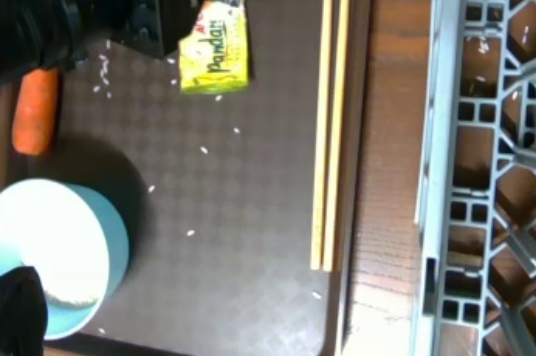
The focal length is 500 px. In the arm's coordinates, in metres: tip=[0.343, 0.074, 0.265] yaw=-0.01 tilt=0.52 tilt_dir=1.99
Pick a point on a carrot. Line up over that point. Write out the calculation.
Carrot: at (39, 85)
Going straight down, the gripper lands at: (398, 185)
Offset right in the image ≈ -0.286 m
Offset up in the image ≈ 0.075 m
Image right, in the arm's axes = (cos(yaw), sin(yaw)) = (cos(-0.01), sin(-0.01)) = (1.000, -0.010)
Image up, in the arm's axes = (-sin(yaw), cos(yaw)) = (0.010, 1.000)
Move = offset right × image right + offset up × image up = -0.286 × (1.000, -0.010) + 0.075 × (0.010, 1.000) = (-0.285, 0.078) m
Target = tip + move = (0.343, 0.074) + (-0.285, 0.078) = (0.058, 0.152) m
Distance to move = √((-0.285)² + 0.078²) = 0.295 m
Already lined up (within 0.02 m)? 0.295 ≥ 0.02, so no
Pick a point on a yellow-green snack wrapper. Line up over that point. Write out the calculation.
Yellow-green snack wrapper: at (214, 45)
Going straight down, the gripper lands at: (398, 185)
Offset right in the image ≈ -0.133 m
Offset up in the image ≈ 0.102 m
Image right, in the arm's axes = (cos(yaw), sin(yaw)) = (cos(-0.01), sin(-0.01)) = (1.000, -0.010)
Image up, in the arm's axes = (-sin(yaw), cos(yaw)) = (0.010, 1.000)
Move = offset right × image right + offset up × image up = -0.133 × (1.000, -0.010) + 0.102 × (0.010, 1.000) = (-0.132, 0.103) m
Target = tip + move = (0.343, 0.074) + (-0.132, 0.103) = (0.211, 0.177) m
Distance to move = √((-0.132)² + 0.103²) = 0.167 m
Already lined up (within 0.02 m)? 0.167 ≥ 0.02, so no
